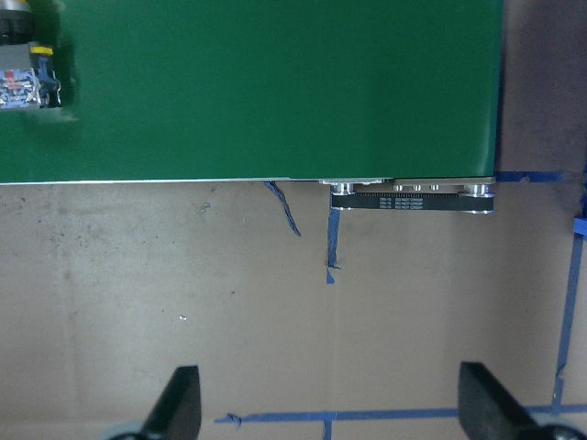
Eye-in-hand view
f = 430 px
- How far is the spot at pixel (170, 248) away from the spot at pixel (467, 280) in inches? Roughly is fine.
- About 11 in.
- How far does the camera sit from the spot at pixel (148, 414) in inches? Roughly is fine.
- The spot at pixel (148, 414) sits about 17 in away.
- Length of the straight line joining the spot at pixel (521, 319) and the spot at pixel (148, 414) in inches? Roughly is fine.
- roughly 15 in
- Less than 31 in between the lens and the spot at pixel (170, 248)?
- yes
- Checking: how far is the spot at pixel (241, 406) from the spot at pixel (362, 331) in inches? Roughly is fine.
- Best guess: 6 in.
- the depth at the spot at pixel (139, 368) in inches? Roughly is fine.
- Close to 16 in.
